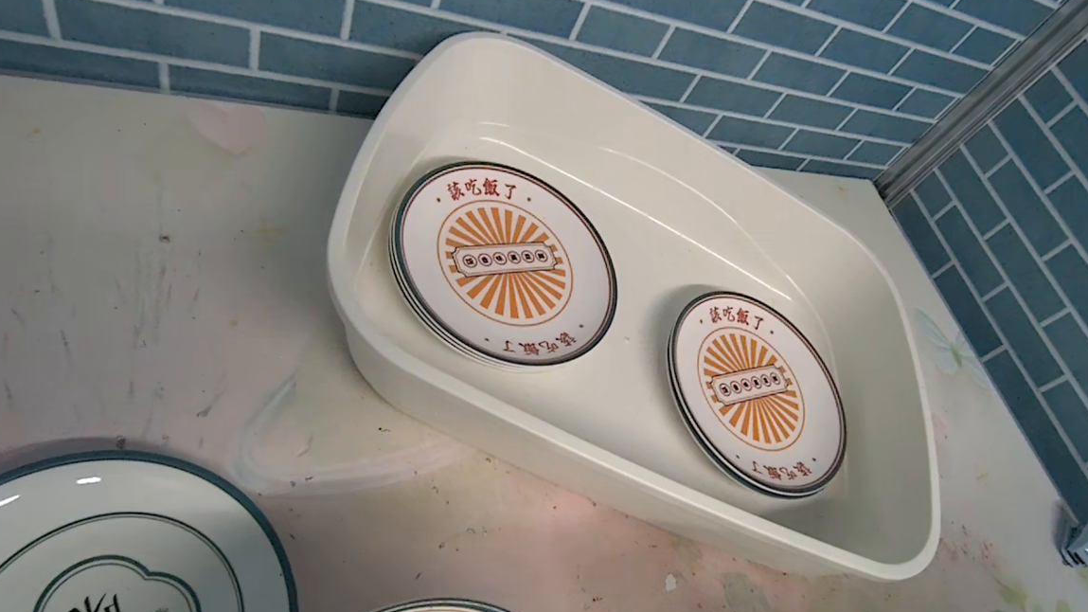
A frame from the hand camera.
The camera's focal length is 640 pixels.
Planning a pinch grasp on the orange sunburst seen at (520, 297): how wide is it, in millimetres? 107 millimetres.
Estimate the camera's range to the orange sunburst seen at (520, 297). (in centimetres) 49.0 centimetres.
